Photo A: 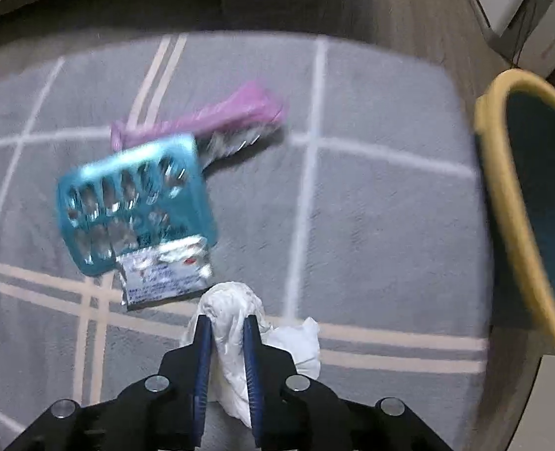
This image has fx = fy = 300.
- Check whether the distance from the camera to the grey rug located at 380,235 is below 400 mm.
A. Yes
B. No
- A
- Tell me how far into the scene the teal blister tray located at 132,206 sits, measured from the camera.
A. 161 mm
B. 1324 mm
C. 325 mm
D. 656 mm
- A
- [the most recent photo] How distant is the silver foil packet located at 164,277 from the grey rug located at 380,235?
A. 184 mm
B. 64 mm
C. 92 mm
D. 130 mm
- D
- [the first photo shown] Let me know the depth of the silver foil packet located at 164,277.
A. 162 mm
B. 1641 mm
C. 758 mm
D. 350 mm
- A
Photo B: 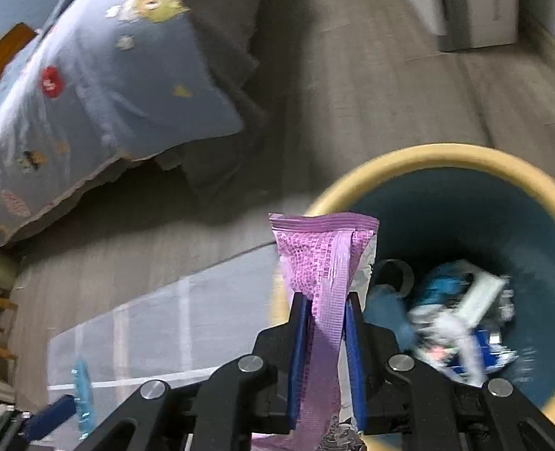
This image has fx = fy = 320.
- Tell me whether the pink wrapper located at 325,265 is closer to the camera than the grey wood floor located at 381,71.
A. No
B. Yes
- B
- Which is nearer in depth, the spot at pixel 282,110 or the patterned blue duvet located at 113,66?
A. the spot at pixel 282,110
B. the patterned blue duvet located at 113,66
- B
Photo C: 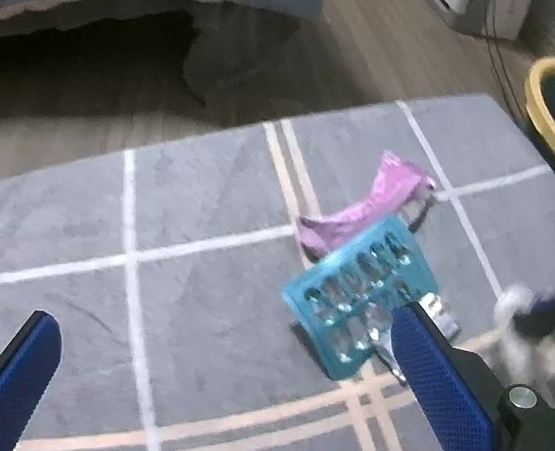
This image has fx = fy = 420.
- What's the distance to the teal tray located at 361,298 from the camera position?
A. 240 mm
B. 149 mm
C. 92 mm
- A
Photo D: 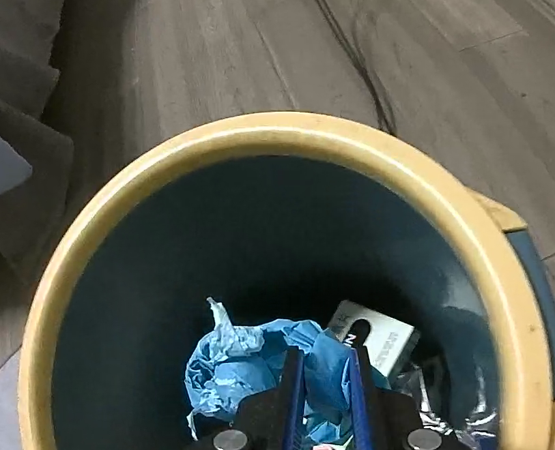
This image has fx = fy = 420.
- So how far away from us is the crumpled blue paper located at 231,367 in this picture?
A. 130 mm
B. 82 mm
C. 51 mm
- A
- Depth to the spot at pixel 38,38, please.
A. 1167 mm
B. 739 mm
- B
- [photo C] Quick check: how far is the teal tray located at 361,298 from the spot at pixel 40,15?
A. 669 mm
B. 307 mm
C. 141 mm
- A
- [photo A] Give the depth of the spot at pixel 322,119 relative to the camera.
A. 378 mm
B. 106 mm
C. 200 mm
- C
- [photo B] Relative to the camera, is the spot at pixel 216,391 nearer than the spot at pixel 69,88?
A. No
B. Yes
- B
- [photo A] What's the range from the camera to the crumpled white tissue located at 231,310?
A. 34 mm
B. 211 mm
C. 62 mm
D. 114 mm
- D
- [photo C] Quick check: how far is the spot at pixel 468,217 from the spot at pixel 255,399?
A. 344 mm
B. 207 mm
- B
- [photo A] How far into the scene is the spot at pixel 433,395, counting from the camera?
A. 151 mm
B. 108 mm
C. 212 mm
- A
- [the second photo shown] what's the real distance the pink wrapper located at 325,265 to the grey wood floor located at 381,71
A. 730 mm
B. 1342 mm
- A
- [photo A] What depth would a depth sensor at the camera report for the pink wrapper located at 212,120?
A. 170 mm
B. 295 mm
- A
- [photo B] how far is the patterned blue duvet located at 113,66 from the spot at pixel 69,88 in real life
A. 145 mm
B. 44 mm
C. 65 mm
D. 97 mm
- A
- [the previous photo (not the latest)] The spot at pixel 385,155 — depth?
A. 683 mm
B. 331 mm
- B
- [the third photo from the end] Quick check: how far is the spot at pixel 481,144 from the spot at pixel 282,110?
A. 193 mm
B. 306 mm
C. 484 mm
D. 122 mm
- C
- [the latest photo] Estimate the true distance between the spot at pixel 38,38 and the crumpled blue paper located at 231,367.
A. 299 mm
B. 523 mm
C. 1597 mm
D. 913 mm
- D
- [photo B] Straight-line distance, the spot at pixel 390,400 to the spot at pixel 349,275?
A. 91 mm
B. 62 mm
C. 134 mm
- B
